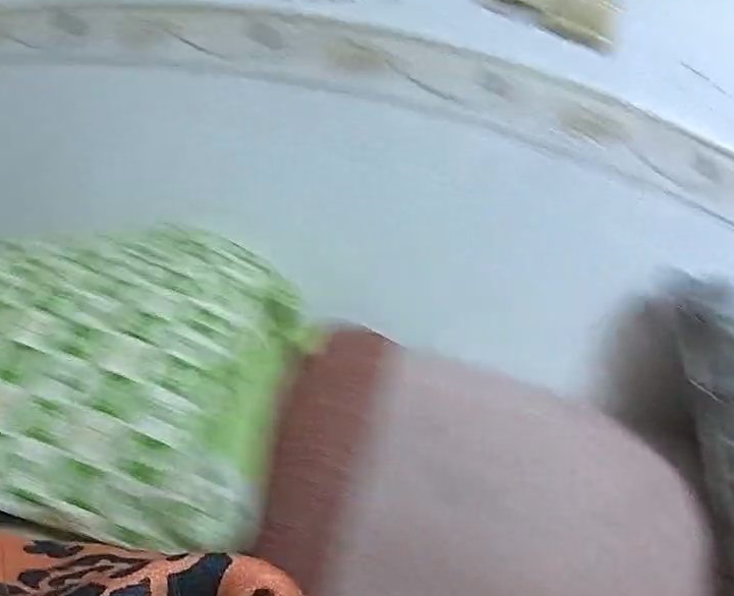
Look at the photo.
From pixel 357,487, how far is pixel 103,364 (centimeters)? ~24.1 cm
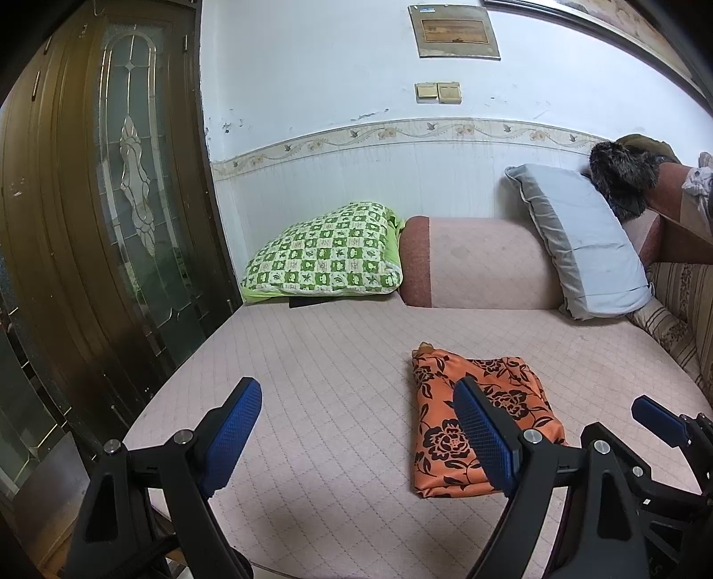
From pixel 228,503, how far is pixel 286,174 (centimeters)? ~113.0 cm
